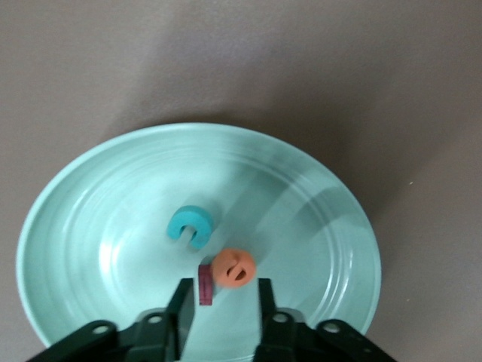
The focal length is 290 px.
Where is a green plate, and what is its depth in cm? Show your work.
Position in the image: (316, 204)
Edges: (19, 242), (376, 242)
Size in the image = 376 - 19 = 357 px
Real size ≈ 18.2 cm
Distance = focal length * real size / size in the image = 290 * 18.2 / 357 = 14.8 cm
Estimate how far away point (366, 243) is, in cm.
15.6
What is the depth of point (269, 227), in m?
0.17
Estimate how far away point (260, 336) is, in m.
0.11
